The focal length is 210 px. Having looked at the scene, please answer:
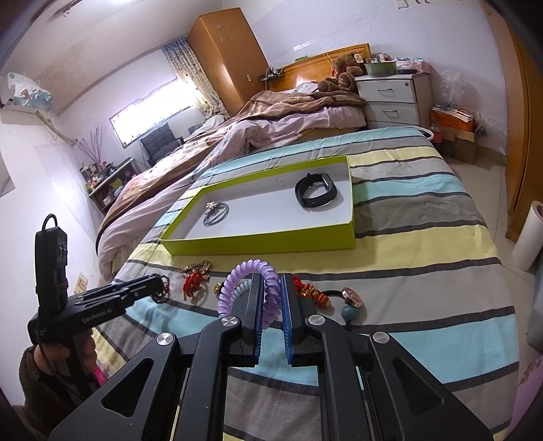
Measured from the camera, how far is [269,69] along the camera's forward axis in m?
1.97

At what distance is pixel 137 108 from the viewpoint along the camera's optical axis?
7.055 ft

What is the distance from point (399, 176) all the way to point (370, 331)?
0.22 meters

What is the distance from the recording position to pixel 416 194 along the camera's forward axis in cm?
20.6

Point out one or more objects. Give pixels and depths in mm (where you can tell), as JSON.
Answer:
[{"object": "purple coil hair tie", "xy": [249, 276]}, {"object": "yellow-green tray", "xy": [257, 243], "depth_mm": 226}]

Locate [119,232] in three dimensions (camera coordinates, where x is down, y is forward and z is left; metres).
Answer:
(0.017, 0.686, 0.606)

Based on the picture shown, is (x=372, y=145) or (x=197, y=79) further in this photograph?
(x=197, y=79)

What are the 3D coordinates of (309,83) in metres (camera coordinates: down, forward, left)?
(-1.363, 1.603, -0.376)

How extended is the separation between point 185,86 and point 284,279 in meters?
3.28

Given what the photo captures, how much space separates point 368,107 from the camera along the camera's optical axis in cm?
106.3

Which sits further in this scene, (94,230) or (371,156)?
(94,230)

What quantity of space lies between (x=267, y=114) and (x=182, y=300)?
1085 mm

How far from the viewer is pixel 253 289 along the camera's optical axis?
0.10 m

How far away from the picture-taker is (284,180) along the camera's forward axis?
0.33 meters

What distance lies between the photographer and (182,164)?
3.184 feet

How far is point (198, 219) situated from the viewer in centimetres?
37.1

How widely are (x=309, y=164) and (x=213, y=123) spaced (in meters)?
2.65

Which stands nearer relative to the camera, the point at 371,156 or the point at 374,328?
the point at 374,328
